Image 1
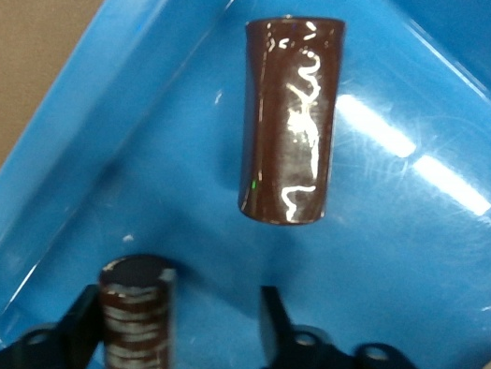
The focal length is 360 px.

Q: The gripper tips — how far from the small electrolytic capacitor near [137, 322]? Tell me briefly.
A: 3.7 cm.
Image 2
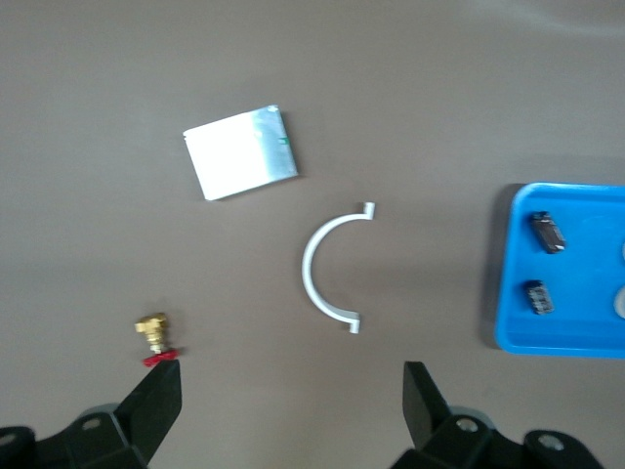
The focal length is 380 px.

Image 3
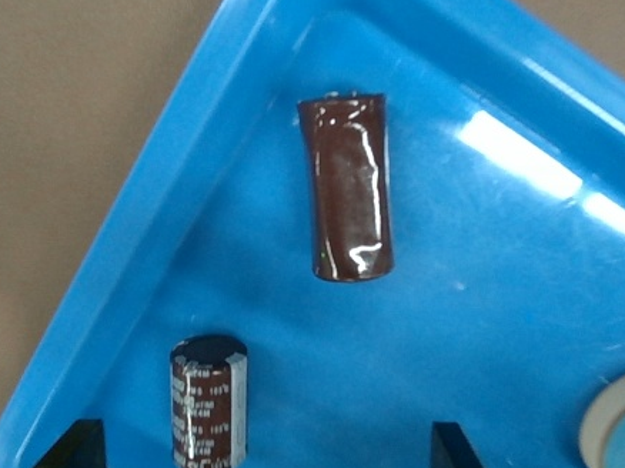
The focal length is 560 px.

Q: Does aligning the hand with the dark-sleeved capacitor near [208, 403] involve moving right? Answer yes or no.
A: No
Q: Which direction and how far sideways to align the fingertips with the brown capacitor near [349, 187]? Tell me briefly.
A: Looks like 2.5 cm right.
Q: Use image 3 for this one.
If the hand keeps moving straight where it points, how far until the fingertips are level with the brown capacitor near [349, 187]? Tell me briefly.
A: Around 2.1 cm forward.
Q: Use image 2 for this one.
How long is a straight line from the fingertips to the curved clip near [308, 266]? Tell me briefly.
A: The gap is 40.4 cm.
